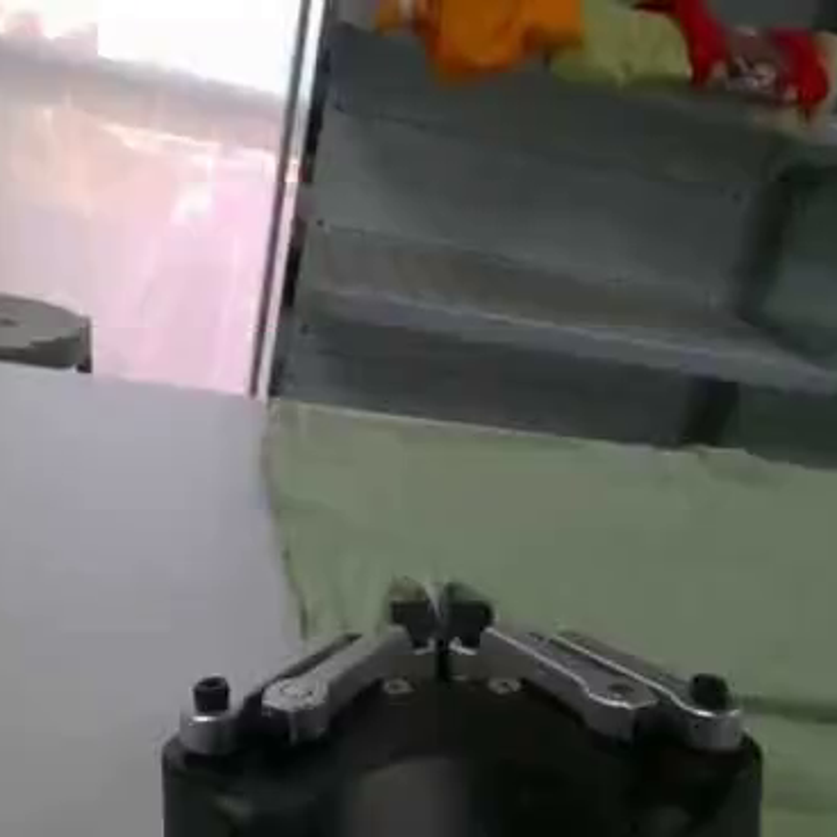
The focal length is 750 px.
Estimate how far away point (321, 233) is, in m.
1.31
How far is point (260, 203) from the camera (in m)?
1.49
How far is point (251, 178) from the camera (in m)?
1.47
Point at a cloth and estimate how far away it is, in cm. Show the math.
Pixel: (476, 44)
Opposite edges: (419, 38), (581, 38)
Size in the image = 581 - 419 = 162 px
True size ≈ 20.0 cm
Depth = focal length · true size / size in the image = 750 · 20.0 / 162 = 92.6 cm
